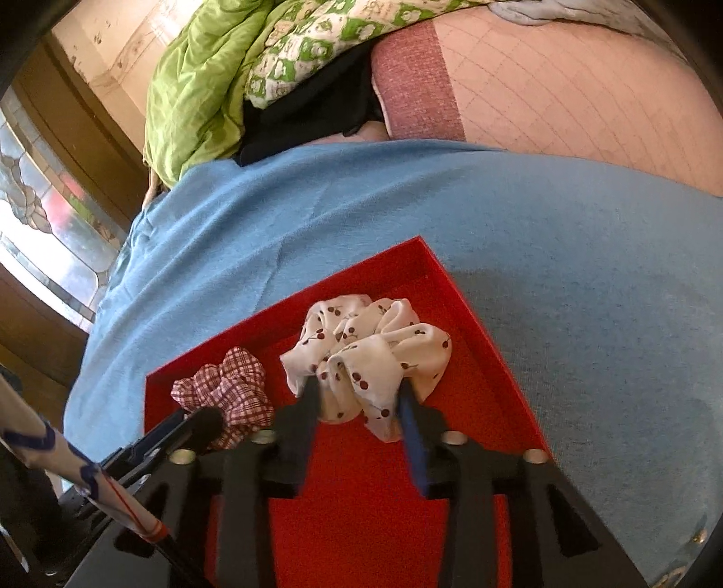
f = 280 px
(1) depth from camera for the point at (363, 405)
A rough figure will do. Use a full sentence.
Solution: The distance between the lens and the point at (363, 405) is 12 centimeters.
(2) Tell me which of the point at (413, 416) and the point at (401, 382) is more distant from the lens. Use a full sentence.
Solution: Between the point at (413, 416) and the point at (401, 382), the one lying at greater depth is the point at (401, 382).
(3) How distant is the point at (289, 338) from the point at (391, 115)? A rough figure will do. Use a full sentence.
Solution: As the crow flies, the point at (391, 115) to the point at (289, 338) is 32 centimeters.
